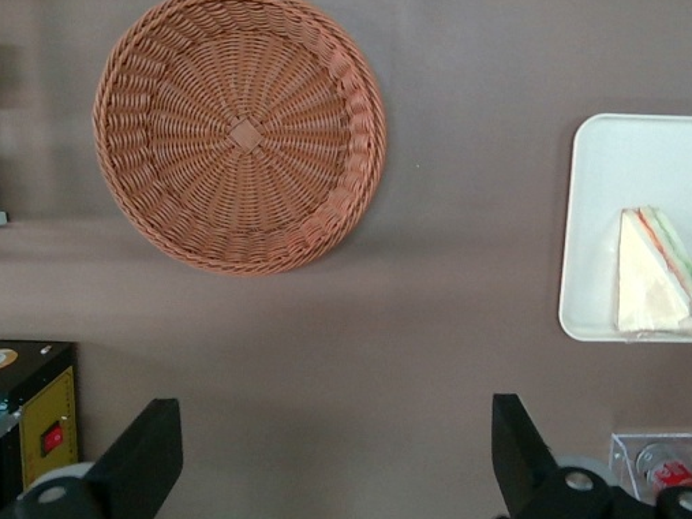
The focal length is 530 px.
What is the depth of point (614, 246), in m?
0.614
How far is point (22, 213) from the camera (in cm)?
60.1
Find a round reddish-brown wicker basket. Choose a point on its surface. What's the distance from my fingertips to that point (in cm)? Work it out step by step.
Where the fingertips would meet: at (333, 379), depth ≈ 16.3 cm
Round reddish-brown wicker basket: at (239, 123), depth ≈ 57.4 cm
Ahead = object depth - fingertip depth = 57.4 - 16.3 = 41.1 cm
Right of the fingertips ≈ -13.2 cm
Down from the fingertips ≈ -14.6 cm
Total distance = √(ahead² + right² + down²) = √(41.1² + (-13.2)² + (-14.6)²) = 45.6 cm
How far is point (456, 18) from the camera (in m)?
0.574
